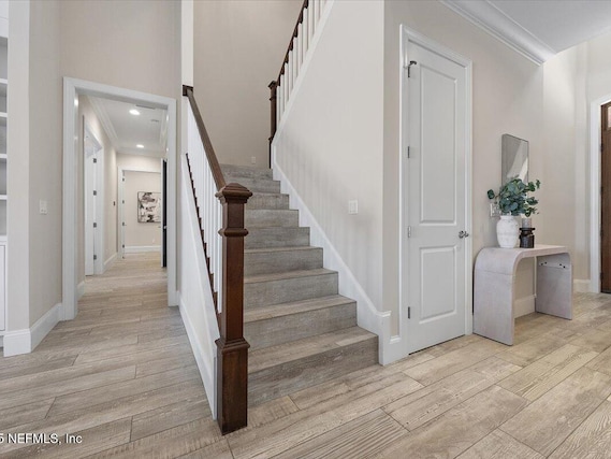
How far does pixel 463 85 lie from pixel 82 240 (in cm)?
465

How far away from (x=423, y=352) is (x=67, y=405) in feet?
7.63

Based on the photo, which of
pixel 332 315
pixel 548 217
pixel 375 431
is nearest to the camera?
pixel 375 431

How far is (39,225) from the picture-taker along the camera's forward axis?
2530 mm

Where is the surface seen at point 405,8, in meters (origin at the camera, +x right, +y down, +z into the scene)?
(0.73, -1.62, 2.16)

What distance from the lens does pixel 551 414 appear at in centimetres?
156

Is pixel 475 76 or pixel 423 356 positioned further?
pixel 475 76

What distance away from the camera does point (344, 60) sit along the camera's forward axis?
8.10 ft

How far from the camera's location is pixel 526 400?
168 centimetres

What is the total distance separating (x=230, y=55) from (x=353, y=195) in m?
3.69

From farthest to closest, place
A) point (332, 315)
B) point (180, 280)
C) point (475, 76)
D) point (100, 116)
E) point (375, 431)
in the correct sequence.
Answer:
point (100, 116)
point (180, 280)
point (475, 76)
point (332, 315)
point (375, 431)

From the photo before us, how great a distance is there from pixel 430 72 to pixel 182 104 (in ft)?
8.17

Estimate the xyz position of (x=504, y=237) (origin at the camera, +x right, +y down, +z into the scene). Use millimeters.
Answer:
(1833, 69, 2705)

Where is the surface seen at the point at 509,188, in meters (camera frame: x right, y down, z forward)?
(1.90, -0.38, 2.72)

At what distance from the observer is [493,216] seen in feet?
9.43

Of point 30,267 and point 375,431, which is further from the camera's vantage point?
point 30,267

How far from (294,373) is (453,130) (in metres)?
2.27

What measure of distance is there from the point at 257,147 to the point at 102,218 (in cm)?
339

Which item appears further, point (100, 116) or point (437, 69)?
point (100, 116)

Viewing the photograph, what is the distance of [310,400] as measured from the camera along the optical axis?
5.53 ft

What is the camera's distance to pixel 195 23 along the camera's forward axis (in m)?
4.35

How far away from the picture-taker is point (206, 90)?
4.46 m

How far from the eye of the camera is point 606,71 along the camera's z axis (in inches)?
160
